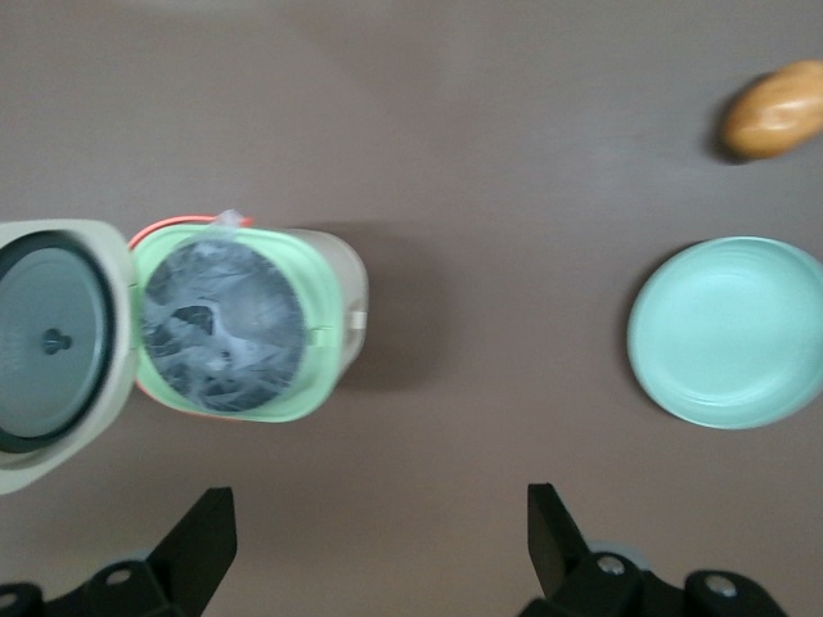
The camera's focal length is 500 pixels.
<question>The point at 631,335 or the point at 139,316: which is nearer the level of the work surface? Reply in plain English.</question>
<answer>It's the point at 631,335.</answer>
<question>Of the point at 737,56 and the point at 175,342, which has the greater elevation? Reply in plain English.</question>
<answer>The point at 175,342 is higher.</answer>
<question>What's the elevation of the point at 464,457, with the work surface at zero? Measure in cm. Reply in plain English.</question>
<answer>Its height is 0 centimeters.</answer>
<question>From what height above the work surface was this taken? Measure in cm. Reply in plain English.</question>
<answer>The camera is at 54 centimeters.</answer>
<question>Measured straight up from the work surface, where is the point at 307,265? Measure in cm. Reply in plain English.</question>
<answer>It's 17 centimeters up.</answer>
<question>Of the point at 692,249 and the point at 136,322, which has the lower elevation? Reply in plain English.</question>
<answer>It's the point at 692,249.</answer>
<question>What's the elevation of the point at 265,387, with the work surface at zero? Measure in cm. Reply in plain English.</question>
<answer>Its height is 21 centimeters.</answer>
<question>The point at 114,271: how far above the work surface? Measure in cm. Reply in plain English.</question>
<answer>Its height is 22 centimeters.</answer>
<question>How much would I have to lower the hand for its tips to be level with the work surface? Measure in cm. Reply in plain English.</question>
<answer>I'd estimate 40 centimeters.</answer>
